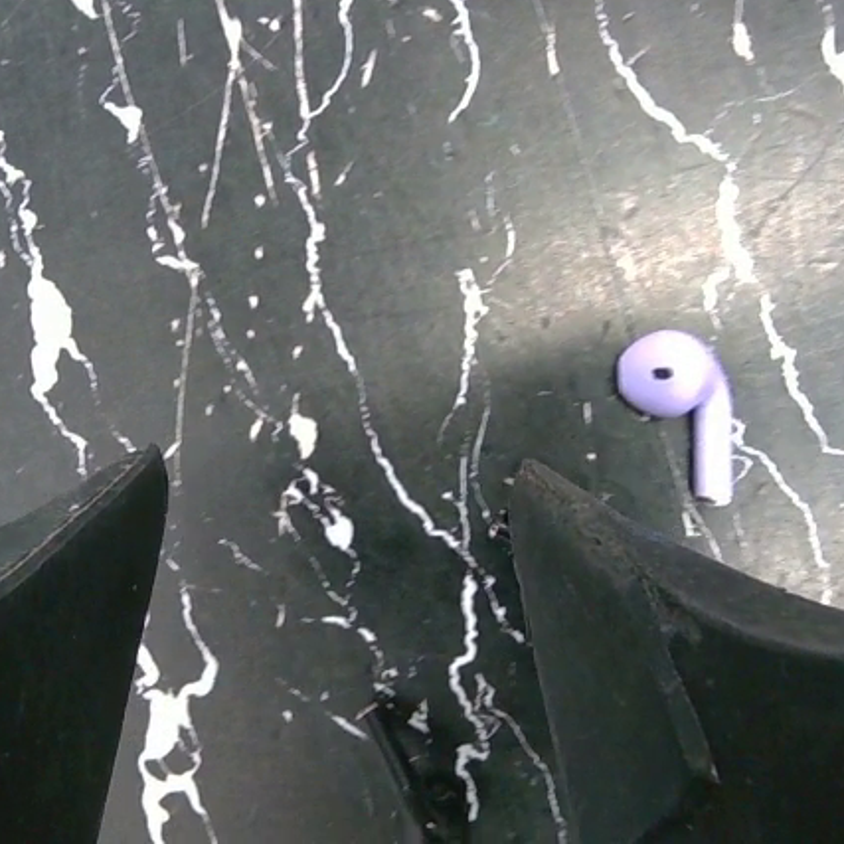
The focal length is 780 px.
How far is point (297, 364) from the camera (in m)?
0.166
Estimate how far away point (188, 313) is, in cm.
17.3
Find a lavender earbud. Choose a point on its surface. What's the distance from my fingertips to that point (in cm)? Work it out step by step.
Where the fingertips would meet: at (333, 473), depth ≈ 14.9 cm
Lavender earbud: at (671, 374), depth ≈ 13.5 cm
Ahead = object depth - fingertip depth = 13.5 - 14.9 = -1.4 cm
Right of the fingertips ≈ 5.9 cm
Down from the fingertips ≈ -1.9 cm
Total distance = sqrt(ahead^2 + right^2 + down^2) = sqrt((-1.4)^2 + 5.9^2 + (-1.9)^2) = 6.4 cm
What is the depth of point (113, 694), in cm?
11.7
